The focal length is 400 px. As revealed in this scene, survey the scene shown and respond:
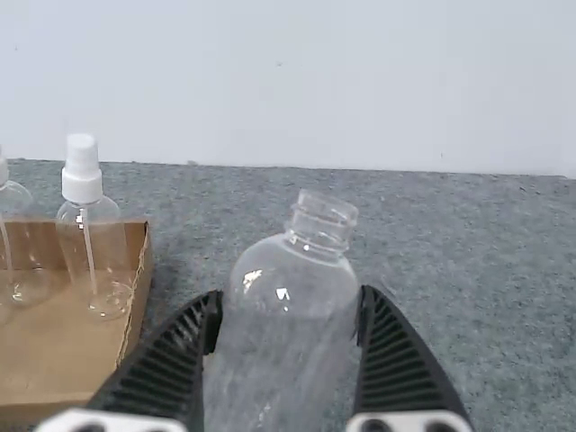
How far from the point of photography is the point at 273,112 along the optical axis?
487 mm

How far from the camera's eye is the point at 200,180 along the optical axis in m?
0.490

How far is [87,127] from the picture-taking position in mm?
473

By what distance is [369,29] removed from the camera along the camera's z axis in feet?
1.462

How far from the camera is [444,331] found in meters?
0.344

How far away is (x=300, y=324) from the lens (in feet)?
0.398

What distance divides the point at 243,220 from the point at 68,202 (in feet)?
0.637

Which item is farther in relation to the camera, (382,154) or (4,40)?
(382,154)

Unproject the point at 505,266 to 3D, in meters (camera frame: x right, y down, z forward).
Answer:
(0.215, 0.052, 0.419)

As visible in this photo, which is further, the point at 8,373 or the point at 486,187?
the point at 486,187

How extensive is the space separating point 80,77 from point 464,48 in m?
0.430

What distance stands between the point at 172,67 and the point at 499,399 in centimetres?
43.6

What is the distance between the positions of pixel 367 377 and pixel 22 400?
0.780ft

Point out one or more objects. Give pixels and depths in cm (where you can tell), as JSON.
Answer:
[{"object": "clear bottle", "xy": [286, 325]}, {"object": "box", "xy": [63, 361], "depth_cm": 29.0}, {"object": "capped bottle", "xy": [86, 229], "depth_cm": 27.7}]

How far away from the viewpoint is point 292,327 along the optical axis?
12.2 cm

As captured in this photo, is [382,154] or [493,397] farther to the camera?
[382,154]

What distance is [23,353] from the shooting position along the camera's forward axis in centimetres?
29.2

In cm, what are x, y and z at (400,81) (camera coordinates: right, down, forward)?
(12.2, -16.0, 48.2)
